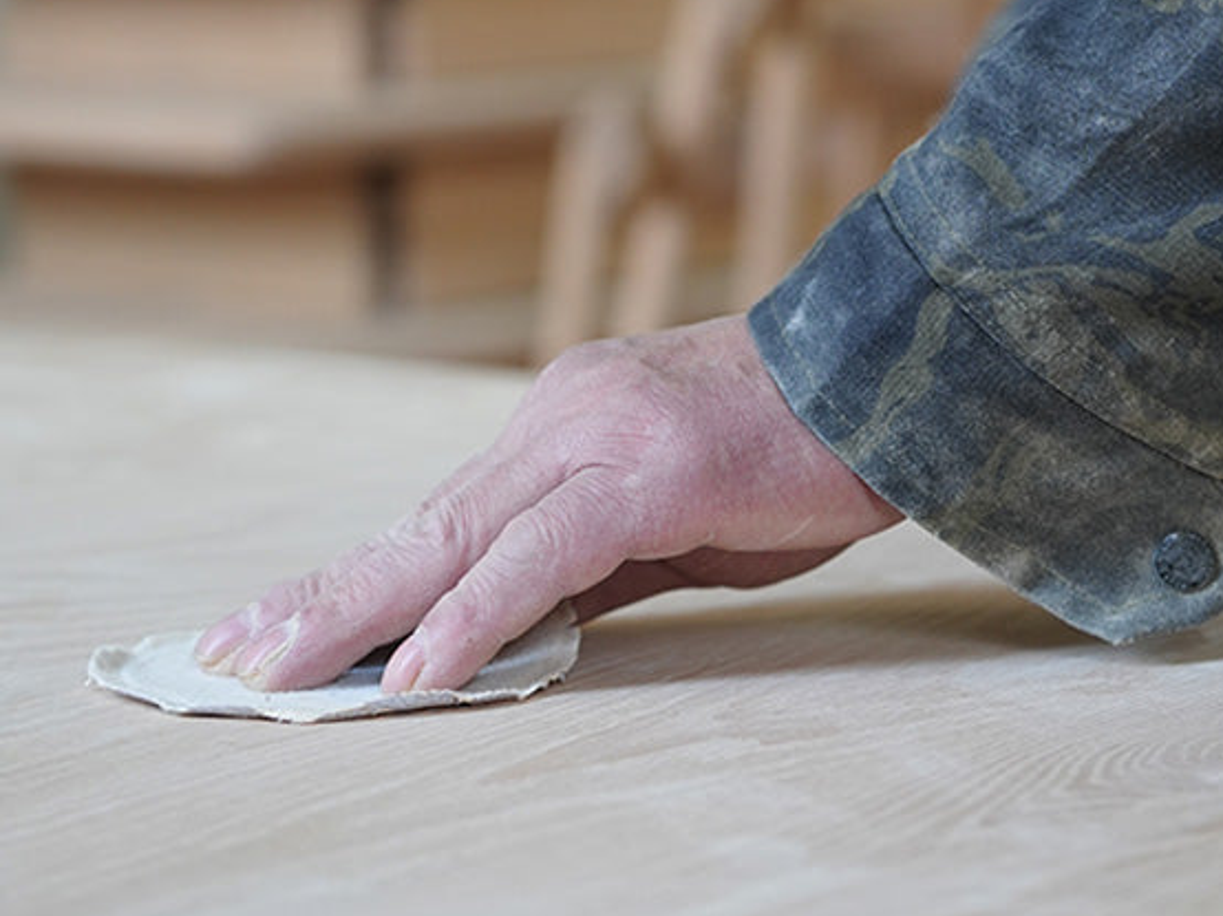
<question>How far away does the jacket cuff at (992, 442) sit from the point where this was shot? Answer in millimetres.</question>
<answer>1091 mm</answer>
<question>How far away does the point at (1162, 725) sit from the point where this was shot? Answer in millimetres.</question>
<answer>1066 mm</answer>
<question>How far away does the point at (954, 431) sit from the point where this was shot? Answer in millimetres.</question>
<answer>1090 mm</answer>
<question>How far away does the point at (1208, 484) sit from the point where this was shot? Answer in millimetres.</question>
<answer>1100 mm</answer>
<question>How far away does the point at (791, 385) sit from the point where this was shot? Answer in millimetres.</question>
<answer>1097 mm</answer>
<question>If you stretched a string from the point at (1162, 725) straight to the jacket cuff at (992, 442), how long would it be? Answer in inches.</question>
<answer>3.4 in</answer>
